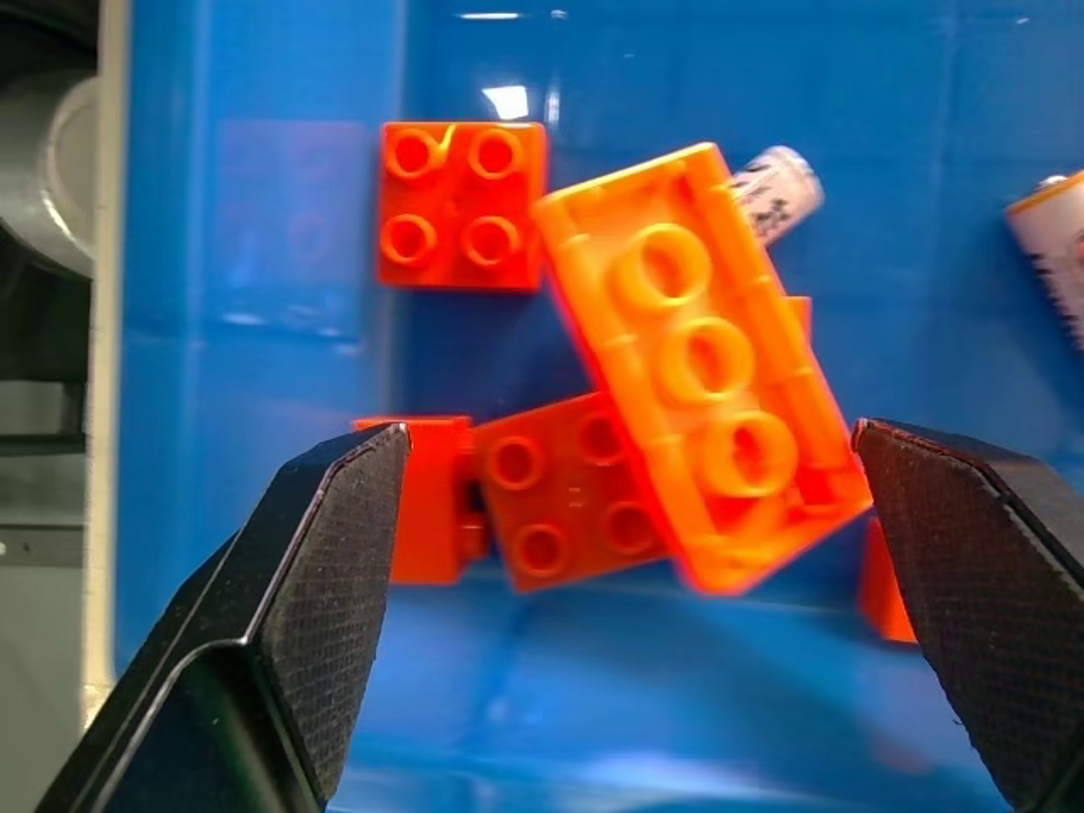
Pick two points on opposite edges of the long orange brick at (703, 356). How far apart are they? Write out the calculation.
Physical size ≈ 6.7 cm
Opposite edges: (621, 171), (794, 558)
Size in the image = √((794 - 621)² + (558 - 171)²) = 424 px
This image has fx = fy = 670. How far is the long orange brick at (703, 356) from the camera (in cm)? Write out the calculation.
Depth = focal length · physical size / size in the image = 670 · 6.7 / 424 = 10.6 cm
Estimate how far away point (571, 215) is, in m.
0.107
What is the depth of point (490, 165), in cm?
13.4
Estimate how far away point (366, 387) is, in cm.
14.6
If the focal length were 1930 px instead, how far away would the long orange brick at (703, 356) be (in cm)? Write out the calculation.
Depth = focal length · physical size / size in the image = 1930 · 6.7 / 424 = 30.5 cm
